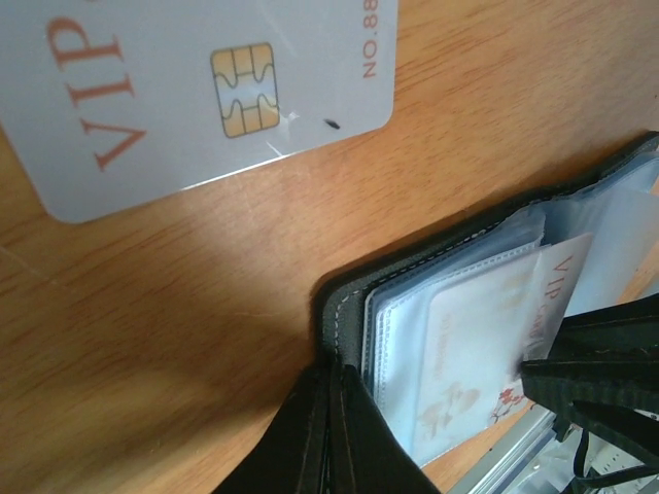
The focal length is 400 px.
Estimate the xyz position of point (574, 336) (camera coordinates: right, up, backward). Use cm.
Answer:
(8.2, -3.1, -13.3)

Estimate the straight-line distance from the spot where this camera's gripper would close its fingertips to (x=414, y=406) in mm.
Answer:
34

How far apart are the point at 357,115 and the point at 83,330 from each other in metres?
0.05

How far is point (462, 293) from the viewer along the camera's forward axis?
0.10 m

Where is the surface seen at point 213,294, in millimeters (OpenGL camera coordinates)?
(-19, -8, -67)

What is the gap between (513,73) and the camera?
86 millimetres

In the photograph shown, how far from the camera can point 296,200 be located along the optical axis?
0.223ft

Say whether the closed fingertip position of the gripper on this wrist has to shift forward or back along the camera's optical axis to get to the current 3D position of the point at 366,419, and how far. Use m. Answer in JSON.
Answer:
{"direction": "back", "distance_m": 0.028}

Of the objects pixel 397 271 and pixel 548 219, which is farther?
pixel 548 219

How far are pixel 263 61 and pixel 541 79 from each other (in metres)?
0.07

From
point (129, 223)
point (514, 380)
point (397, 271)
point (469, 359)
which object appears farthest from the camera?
point (514, 380)

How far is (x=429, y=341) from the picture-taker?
0.10 meters

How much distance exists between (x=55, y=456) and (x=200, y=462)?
0.03m

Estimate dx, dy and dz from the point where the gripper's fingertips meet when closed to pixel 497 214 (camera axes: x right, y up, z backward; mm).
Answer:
(45, 42, -12)

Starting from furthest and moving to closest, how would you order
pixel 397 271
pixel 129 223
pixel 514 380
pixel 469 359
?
1. pixel 514 380
2. pixel 469 359
3. pixel 397 271
4. pixel 129 223

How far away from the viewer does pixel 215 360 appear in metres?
0.07

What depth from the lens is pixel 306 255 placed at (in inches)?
2.97

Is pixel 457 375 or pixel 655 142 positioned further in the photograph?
pixel 655 142

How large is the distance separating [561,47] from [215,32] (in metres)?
0.08

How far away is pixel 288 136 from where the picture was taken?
6.1 centimetres

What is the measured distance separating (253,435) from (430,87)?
0.275 feet

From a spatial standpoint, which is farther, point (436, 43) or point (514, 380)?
point (514, 380)

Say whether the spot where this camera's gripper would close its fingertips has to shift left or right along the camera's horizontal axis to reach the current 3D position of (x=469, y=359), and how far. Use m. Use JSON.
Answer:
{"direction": "right", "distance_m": 0.041}

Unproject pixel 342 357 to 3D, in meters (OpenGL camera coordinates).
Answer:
(0.004, -0.026, -0.092)

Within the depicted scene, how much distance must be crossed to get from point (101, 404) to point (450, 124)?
8.2cm

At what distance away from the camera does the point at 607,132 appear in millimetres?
129

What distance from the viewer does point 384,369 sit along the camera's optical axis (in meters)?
0.10
